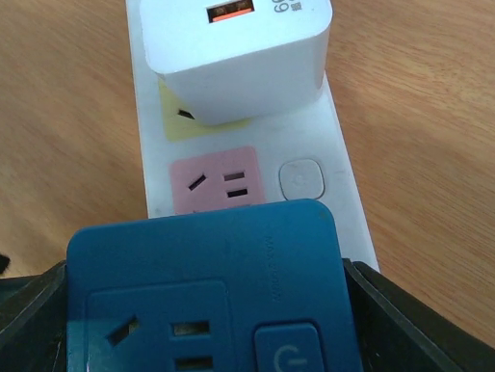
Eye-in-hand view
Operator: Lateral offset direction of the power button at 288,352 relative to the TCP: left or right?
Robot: right
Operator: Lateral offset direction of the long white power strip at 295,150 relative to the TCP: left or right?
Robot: right
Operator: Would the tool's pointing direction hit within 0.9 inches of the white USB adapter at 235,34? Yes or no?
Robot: no
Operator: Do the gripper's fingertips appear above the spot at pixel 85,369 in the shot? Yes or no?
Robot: yes
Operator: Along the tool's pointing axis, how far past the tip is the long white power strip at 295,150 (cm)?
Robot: 5 centimetres
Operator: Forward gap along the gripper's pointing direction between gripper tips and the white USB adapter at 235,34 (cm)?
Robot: 3 centimetres
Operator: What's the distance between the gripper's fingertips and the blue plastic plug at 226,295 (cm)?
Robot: 2 centimetres
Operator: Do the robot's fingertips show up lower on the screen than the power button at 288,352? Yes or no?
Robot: no
